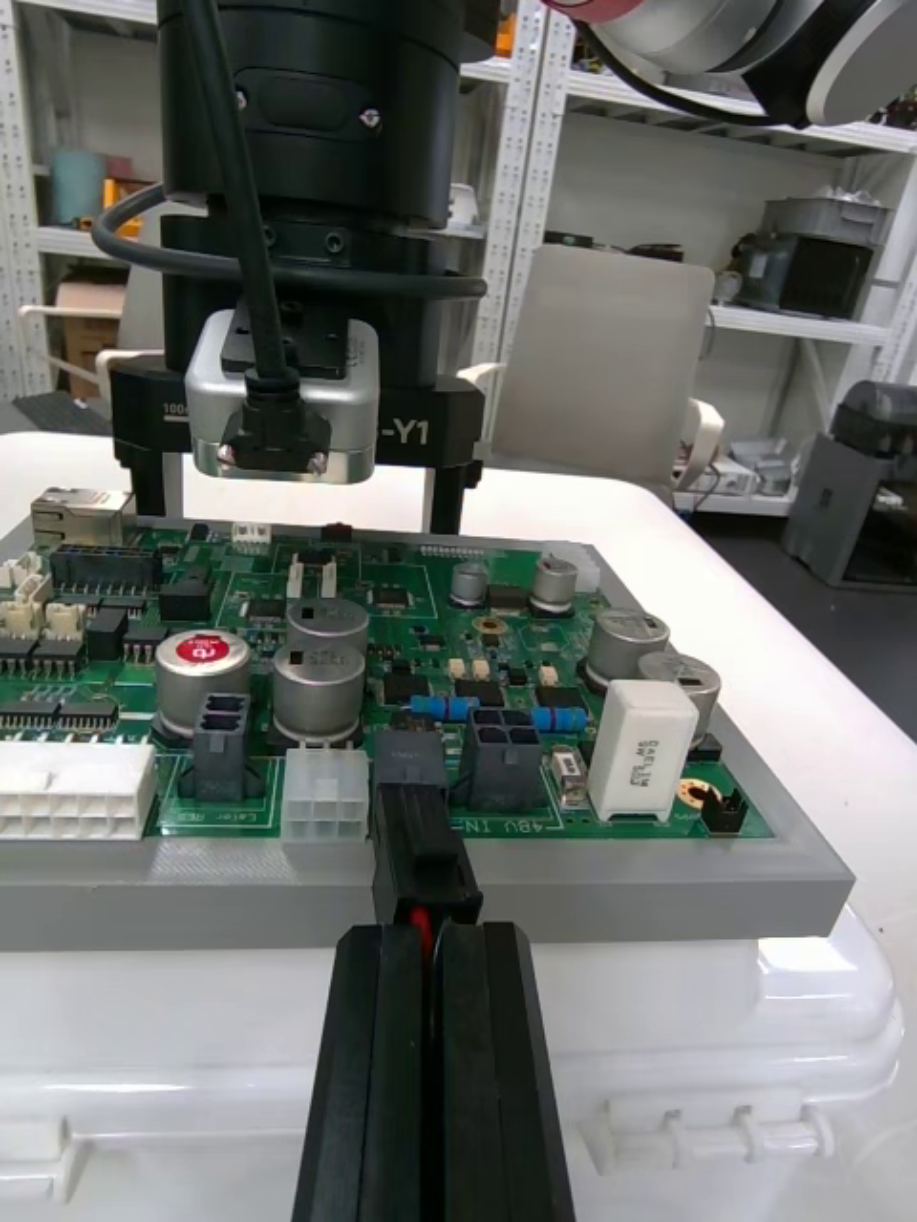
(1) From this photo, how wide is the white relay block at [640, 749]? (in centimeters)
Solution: Probably around 1.5cm.
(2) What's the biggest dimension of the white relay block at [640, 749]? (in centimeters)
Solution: Probably 2.4cm.
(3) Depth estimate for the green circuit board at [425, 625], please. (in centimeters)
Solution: Around 19.8cm.
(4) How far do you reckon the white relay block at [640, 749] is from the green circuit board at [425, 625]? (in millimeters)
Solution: Estimated: 82mm.
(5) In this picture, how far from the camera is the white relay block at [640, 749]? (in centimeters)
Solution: I'd say 12.8cm.
